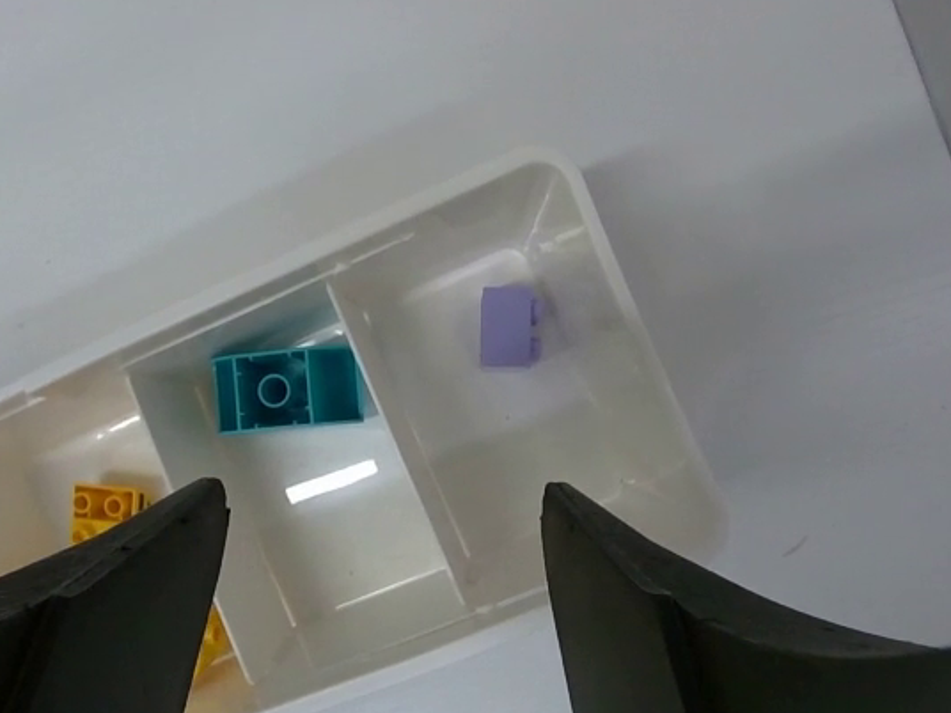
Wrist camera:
I need the square purple brick at (508,341) at the wide white plastic tray at (359,586). Do I move it left or right in the picture?
left
Which side of the image should the teal plastic brick at (288,387) move toward to become horizontally centred?
right
To get the wide white plastic tray at (359,586) onto the square purple brick at (508,341), is the required image direction down or up?
up
Please state whether the teal plastic brick at (288,387) is down or up from the wide white plastic tray at (359,586) in the image frame.
up
